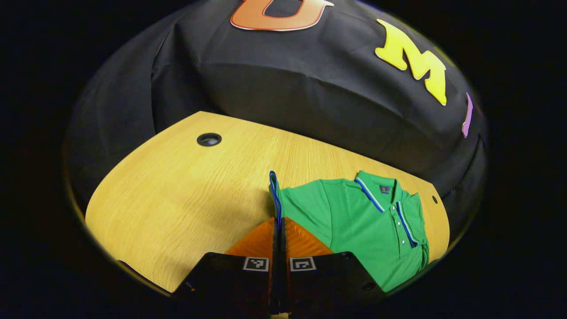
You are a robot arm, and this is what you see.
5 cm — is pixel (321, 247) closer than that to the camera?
no
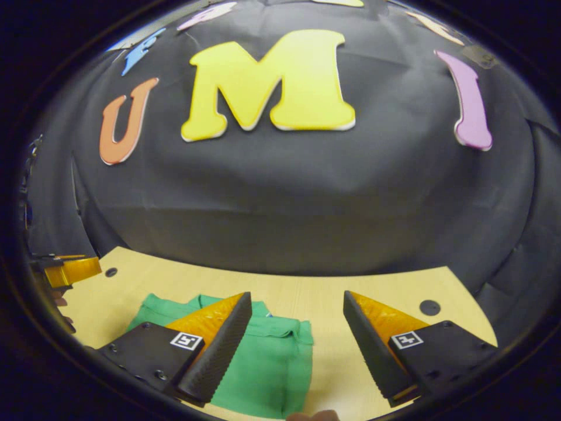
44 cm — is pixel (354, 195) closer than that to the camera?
yes
